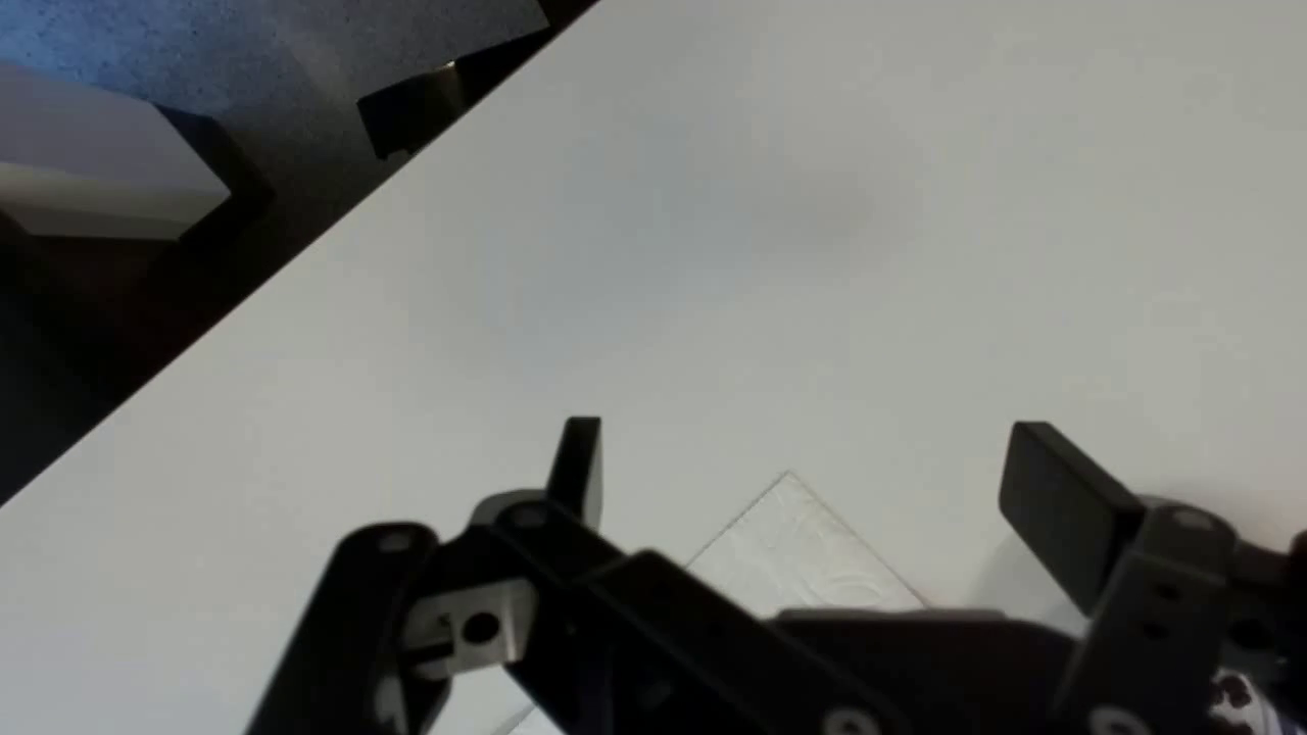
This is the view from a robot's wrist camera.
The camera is 12.2 in above the table.
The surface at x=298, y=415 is 0.0 in above the table.
